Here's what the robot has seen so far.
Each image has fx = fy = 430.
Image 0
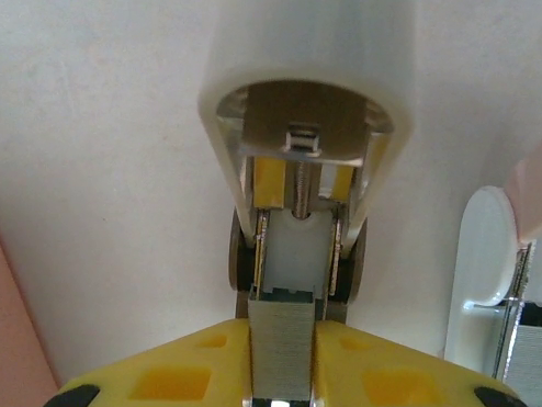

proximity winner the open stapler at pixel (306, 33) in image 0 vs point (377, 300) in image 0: open stapler at pixel (306, 33) in image 0
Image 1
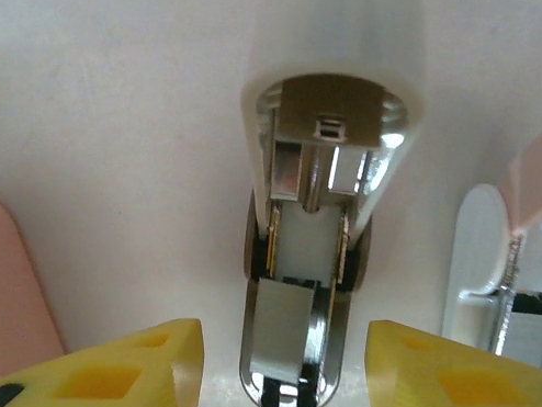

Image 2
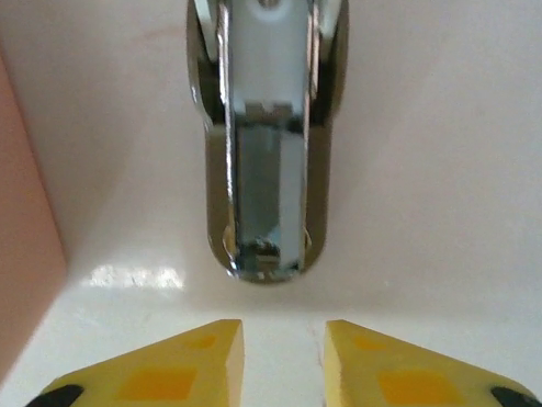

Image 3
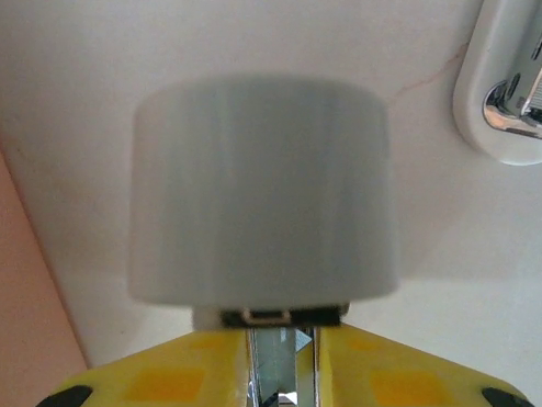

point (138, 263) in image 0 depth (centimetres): 11.7
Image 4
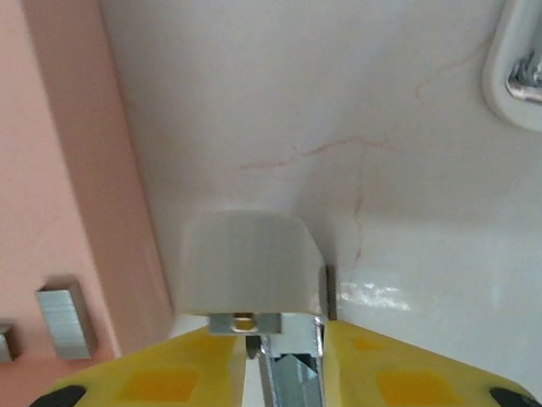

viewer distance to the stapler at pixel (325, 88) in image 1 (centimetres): 5.1
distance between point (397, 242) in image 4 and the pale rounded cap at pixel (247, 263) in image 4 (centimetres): 7.7
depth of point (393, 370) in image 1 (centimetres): 7.4
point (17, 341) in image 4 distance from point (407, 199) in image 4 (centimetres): 14.6
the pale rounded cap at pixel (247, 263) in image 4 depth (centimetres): 6.5
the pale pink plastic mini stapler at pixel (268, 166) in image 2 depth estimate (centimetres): 8.8
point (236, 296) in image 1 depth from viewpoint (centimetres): 12.3
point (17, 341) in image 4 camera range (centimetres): 15.9
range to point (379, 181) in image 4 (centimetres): 12.5
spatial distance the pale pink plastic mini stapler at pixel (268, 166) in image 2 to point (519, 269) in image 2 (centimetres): 7.2
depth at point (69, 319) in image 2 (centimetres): 11.5
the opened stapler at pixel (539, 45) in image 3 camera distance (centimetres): 7.4
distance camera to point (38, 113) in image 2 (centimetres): 9.9
